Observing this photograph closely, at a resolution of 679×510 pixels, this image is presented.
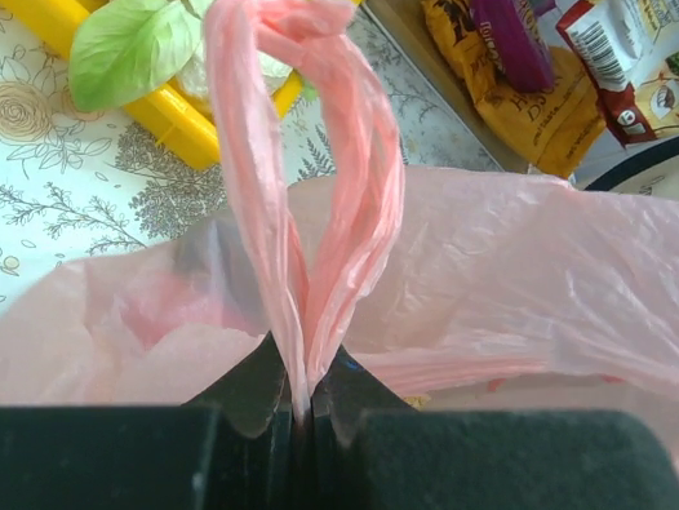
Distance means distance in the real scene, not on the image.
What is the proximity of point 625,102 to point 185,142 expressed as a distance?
378 mm

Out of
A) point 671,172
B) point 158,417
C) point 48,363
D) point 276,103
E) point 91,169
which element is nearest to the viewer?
point 158,417

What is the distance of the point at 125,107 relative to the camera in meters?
0.327

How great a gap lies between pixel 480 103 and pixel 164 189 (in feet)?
1.240

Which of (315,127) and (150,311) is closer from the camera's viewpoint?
(150,311)

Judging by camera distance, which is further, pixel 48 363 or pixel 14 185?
pixel 14 185

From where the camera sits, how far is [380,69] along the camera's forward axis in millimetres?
523

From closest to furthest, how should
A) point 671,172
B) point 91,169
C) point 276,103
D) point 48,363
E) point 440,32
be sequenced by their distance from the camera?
1. point 48,363
2. point 91,169
3. point 276,103
4. point 671,172
5. point 440,32

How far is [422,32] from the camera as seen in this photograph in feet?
1.850

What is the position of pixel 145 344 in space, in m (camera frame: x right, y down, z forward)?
(-0.101, 0.046, 0.256)

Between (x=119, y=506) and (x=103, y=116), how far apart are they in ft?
1.134

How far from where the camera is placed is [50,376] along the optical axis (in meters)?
0.237

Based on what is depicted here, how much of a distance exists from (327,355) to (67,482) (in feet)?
0.244

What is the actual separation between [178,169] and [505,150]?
0.429 meters

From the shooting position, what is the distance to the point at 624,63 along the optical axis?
42.0 centimetres

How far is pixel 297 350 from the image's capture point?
96 mm

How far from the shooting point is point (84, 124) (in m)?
0.316

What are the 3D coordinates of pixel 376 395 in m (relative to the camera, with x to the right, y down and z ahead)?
(0.006, 0.024, 0.086)

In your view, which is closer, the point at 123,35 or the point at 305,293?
the point at 305,293

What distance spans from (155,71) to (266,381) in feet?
0.791

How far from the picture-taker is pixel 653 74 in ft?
1.471

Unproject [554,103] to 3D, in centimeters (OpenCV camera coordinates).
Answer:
(24.6, -17.4, 59.5)

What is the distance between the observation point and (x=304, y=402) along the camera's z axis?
0.287 ft
